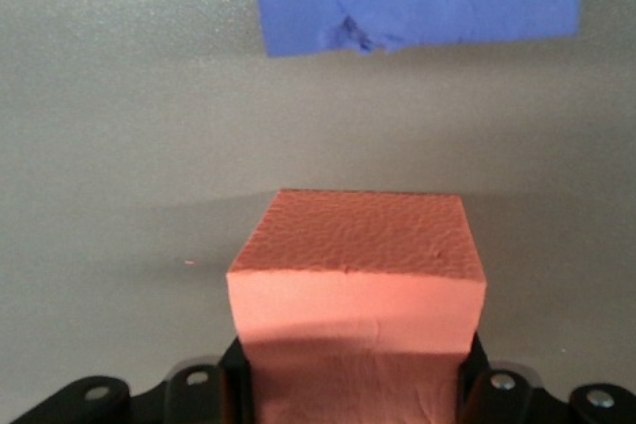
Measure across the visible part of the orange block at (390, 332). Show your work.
True size ~ 5.5 cm
Edge pixels: (238, 332), (473, 332)
Apparent size = 473 - 238 = 235 px
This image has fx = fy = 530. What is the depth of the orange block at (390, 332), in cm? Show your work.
Depth = focal length * true size / apparent size = 530 * 5.5 / 235 = 12.4 cm
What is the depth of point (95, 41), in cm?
16.0
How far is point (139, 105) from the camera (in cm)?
16.6
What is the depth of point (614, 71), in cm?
16.3
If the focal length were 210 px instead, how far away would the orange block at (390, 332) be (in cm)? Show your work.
Depth = focal length * true size / apparent size = 210 * 5.5 / 235 = 4.9 cm
